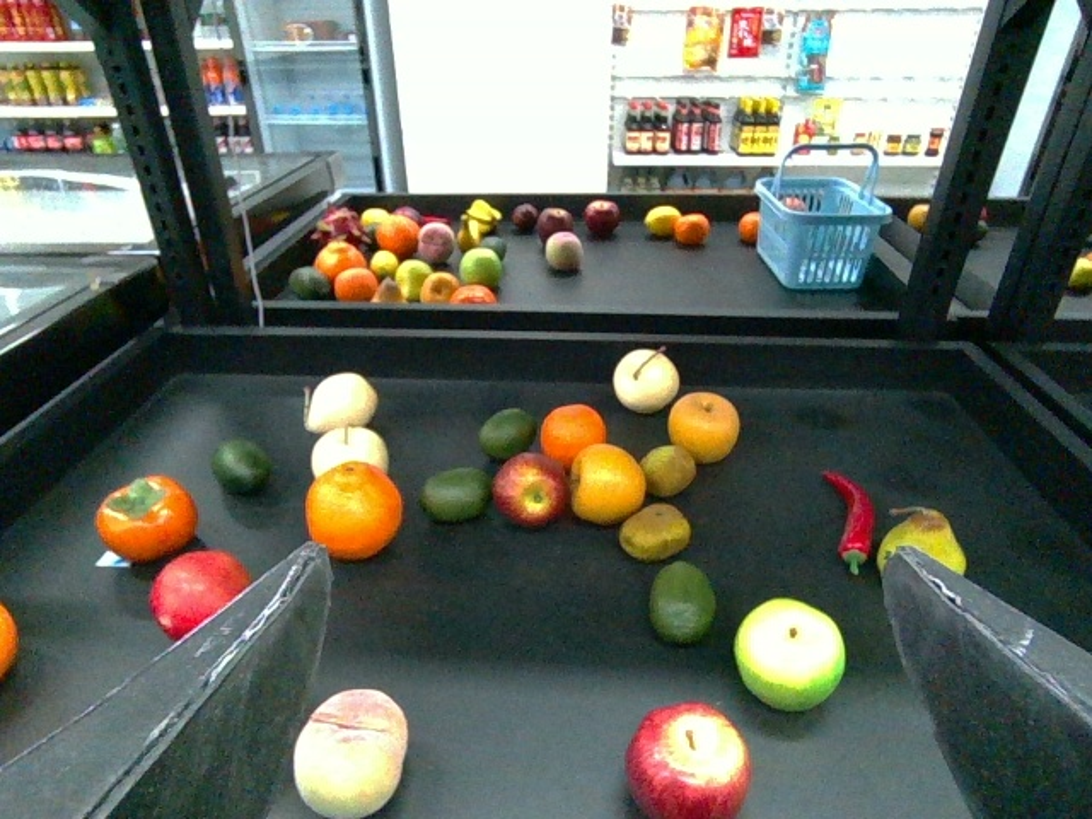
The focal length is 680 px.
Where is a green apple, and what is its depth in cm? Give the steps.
Location: (790, 649)
Endpoints: (765, 702), (812, 607)
Apparent size = √((812 - 765)² + (702 - 607)²) = 106 px
Physical size ≈ 8.4 cm
Distance from the camera = focal length × physical size / apparent size = 680 × 8.4 / 106 = 53.9 cm
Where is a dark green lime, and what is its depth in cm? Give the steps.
Location: (679, 598)
Endpoints: (681, 562), (681, 644)
Apparent size = 644 - 562 = 82 px
Physical size ≈ 7.4 cm
Distance from the camera = focal length × physical size / apparent size = 680 × 7.4 / 82 = 61.4 cm
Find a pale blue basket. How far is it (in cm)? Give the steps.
Location: (816, 248)
Endpoints: (762, 219), (892, 215)
Apparent size = √((892 - 762)² + (219 - 215)²) = 130 px
Physical size ≈ 26.1 cm
Distance from the camera = focal length × physical size / apparent size = 680 × 26.1 / 130 = 136.5 cm
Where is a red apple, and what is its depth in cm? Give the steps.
Location: (688, 760)
Endpoints: (627, 760), (749, 760)
Apparent size = 749 - 627 = 122 px
Physical size ≈ 8.0 cm
Distance from the camera = focal length × physical size / apparent size = 680 × 8.0 / 122 = 44.6 cm
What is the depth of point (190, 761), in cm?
6.8
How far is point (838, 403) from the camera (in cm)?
94.5
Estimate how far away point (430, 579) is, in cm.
66.6
